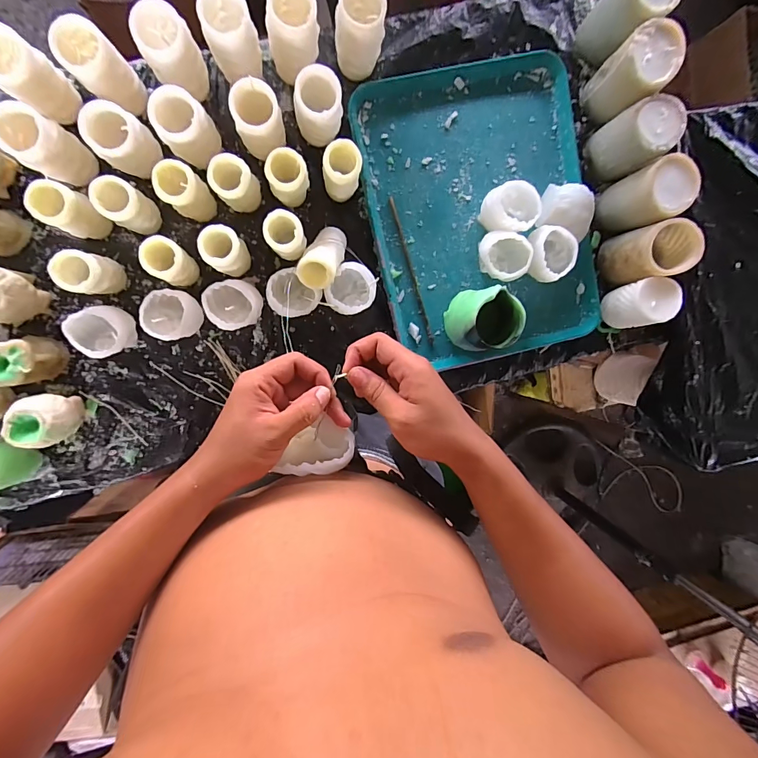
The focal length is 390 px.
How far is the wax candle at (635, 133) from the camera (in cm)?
60.1
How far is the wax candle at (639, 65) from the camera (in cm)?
58.1
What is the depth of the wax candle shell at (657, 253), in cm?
61.6
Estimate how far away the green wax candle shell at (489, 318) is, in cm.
58.9
